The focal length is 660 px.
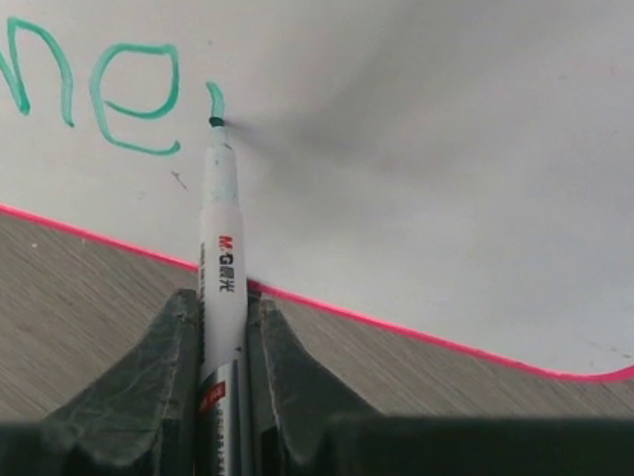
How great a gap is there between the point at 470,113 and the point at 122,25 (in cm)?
8.2

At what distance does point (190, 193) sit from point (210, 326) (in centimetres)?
9.9

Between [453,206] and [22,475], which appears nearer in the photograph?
[22,475]

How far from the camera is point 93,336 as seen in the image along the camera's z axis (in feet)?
1.01

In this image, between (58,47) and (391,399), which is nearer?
(58,47)

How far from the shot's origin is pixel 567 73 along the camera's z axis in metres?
0.14

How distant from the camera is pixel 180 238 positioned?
24.8 centimetres

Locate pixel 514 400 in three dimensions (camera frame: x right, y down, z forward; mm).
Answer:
(93, 77, 326)

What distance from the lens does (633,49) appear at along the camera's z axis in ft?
0.41

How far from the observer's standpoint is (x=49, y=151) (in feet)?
0.69

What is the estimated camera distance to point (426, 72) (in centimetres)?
14.2

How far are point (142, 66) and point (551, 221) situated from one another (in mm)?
115

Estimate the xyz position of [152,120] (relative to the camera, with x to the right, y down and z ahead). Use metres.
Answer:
(-0.046, -0.033, 0.181)

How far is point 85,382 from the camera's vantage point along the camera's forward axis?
0.31 m

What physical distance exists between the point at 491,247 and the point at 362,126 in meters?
0.07

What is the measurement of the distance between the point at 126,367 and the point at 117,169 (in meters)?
0.13

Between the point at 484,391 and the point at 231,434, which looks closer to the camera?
the point at 231,434

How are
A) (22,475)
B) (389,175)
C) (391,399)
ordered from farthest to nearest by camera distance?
(391,399) → (389,175) → (22,475)

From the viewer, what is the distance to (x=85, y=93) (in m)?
0.18

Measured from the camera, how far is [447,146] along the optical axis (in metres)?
0.16

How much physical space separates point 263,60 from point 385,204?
63 mm

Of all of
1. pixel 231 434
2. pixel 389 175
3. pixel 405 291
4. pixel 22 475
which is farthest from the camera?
pixel 405 291

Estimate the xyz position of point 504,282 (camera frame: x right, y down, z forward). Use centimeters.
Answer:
(6.0, 1.4, 22.2)
